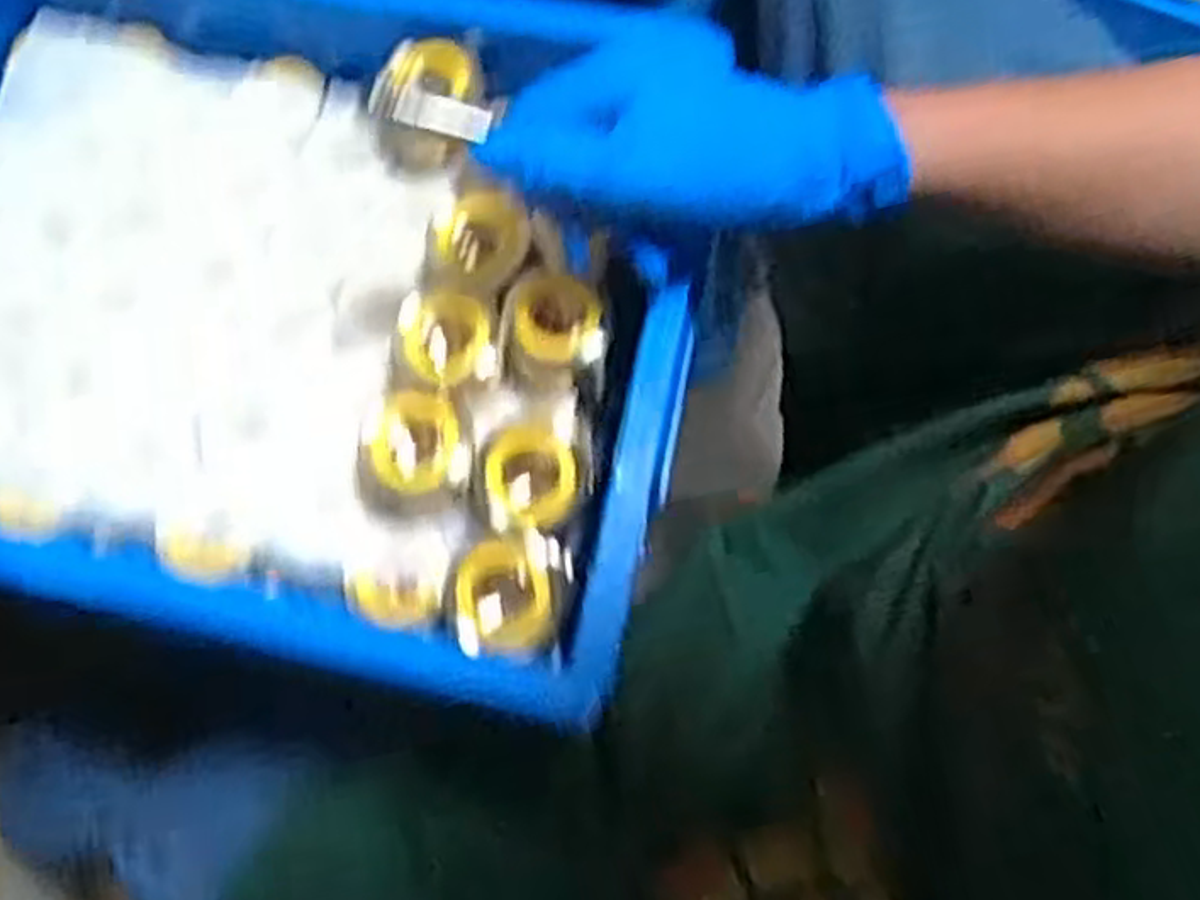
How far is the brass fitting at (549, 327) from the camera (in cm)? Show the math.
Opposite edges: (506, 318), (603, 318)
True span: about 3.7 cm
Span in the image = 603 - 506 = 97 px
Focal length: about 1160 px
Depth = focal length * true span / span in the image = 1160 * 3.7 / 97 = 44.2 cm
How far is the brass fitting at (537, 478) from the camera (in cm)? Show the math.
Opposite edges: (542, 421), (542, 534)
True span: about 4.1 cm
Span in the image = 534 - 421 = 113 px
Depth = focal length * true span / span in the image = 1160 * 4.1 / 113 = 42.1 cm
